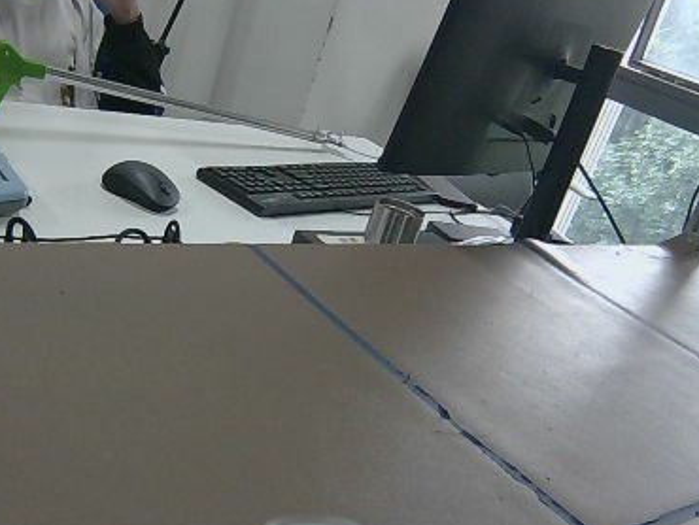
Depth of the spot at (67, 246) from the viewer? (in centimetres) Tell me briefly.
67.6cm from the camera.
Check: the spot at (167, 216) nearer than 81cm to camera? (Y/N)
N
Measure how much further back the spot at (208, 176) is relative to the spot at (435, 125). (in centimetres) Answer in a sentence.
The spot at (208, 176) sits 16.4cm further back.
I want to know how far the spot at (229, 180) is from the camera. (in centimetres) Answer in a sentence.
The depth is 123.7cm.
